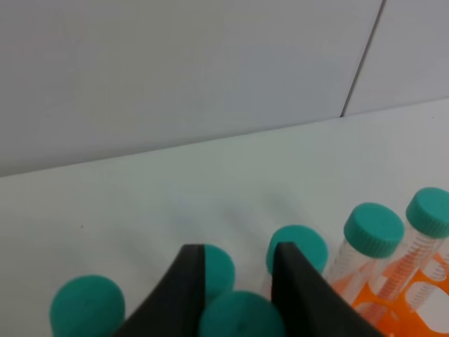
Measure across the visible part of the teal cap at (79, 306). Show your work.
True size ≈ 2.1 cm
Endpoints: (51, 306), (124, 306)
Size in the image = 124 - 51 = 73 px
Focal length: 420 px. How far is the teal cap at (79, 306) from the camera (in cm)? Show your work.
Distance = focal length · true size / size in the image = 420 · 2.1 / 73 = 12.1 cm
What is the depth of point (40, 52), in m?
0.304
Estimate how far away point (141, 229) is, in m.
0.332
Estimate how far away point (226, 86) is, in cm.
39.9
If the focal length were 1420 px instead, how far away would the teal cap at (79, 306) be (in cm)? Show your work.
Distance = focal length · true size / size in the image = 1420 · 2.1 / 73 = 40.8 cm
